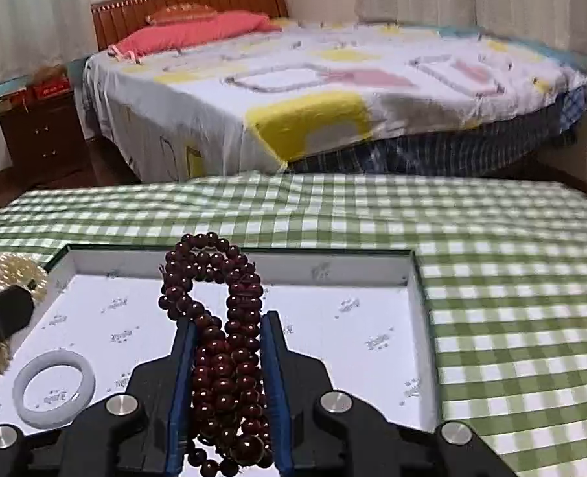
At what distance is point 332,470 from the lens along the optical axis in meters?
0.063

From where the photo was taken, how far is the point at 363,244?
1.249 feet

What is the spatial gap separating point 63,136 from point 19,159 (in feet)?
0.956

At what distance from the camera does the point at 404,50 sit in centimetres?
111.8

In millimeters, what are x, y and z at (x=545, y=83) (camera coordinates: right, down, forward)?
(837, -477, 1021)

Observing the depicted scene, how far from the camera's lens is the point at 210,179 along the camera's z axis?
0.549 m

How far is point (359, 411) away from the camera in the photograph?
0.240 ft

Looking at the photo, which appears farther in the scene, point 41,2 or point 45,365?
point 41,2

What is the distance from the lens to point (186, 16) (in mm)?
1974

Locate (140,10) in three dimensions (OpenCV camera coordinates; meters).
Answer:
(-0.915, -1.460, 2.091)

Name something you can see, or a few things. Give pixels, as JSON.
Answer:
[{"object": "pale bangle", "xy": [56, 389]}, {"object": "dark red bead string", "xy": [222, 357]}]

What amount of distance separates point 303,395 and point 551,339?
281 mm

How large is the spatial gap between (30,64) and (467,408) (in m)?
2.573

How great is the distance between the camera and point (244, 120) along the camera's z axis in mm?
563

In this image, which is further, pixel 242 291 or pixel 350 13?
pixel 350 13

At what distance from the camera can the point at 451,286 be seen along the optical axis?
1.086ft

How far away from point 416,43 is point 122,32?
70.78 inches

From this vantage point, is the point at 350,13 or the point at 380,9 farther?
the point at 350,13
